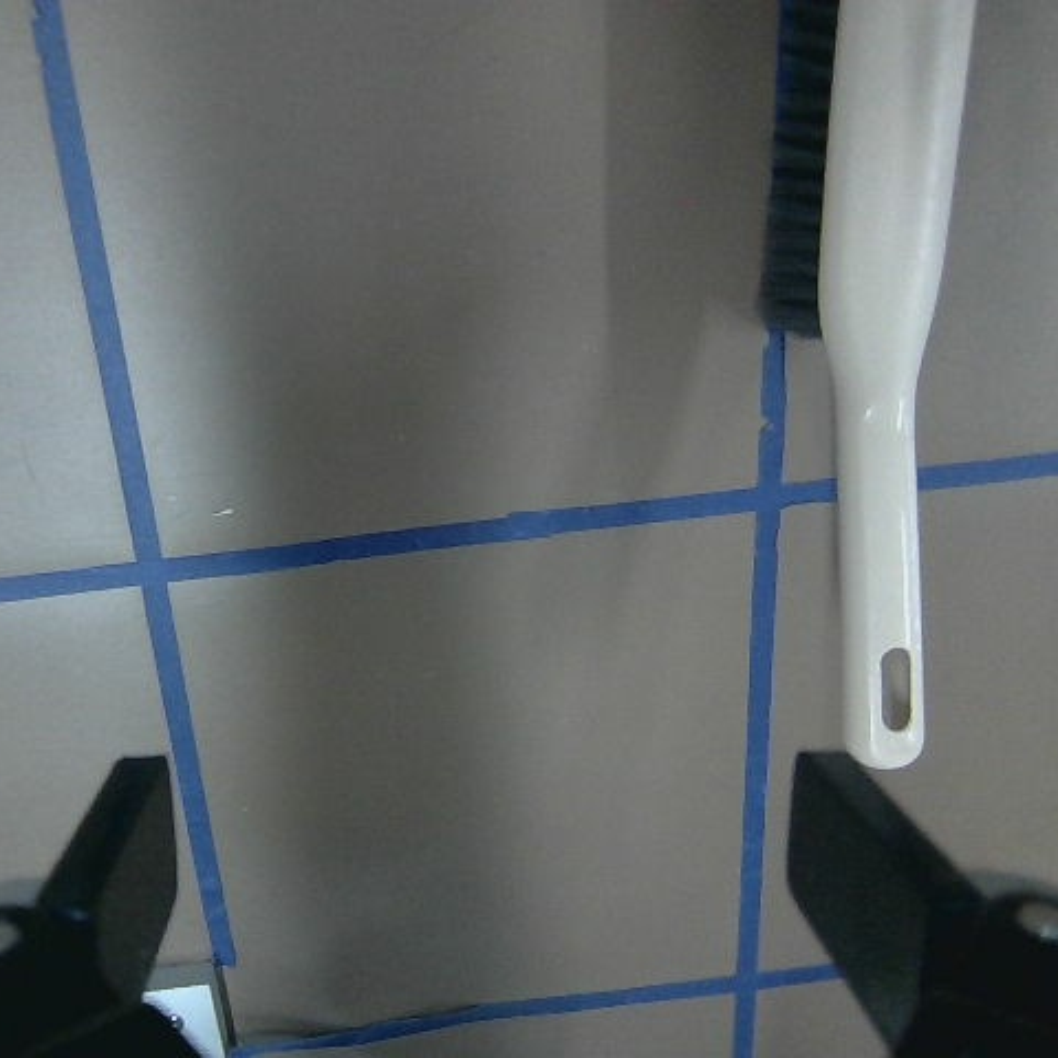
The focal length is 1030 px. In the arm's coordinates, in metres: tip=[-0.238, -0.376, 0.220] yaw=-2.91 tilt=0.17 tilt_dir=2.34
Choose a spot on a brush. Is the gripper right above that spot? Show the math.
Brush: at (869, 87)
Spot straight below the gripper: (394, 414)
Offset right in the picture ≈ 0.138 m
Offset up in the picture ≈ 0.105 m
Picture right, in the arm's axes = (cos(yaw), sin(yaw)) = (cos(-2.91), sin(-2.91)) = (-0.973, -0.230)
Picture up, in the arm's axes = (-sin(yaw), cos(yaw)) = (0.230, -0.973)
Move = offset right * picture right + offset up * picture up = 0.138 * (-0.973, -0.230) + 0.105 * (0.230, -0.973) = (-0.110, -0.134) m
Target = tip + move = (-0.238, -0.376) + (-0.110, -0.134) = (-0.348, -0.510) m
Distance to move = sqrt((-0.110)^2 + (-0.134)^2) = 0.173 m
Lined up (within 0.02 m)? 0.173 >= 0.02, so no
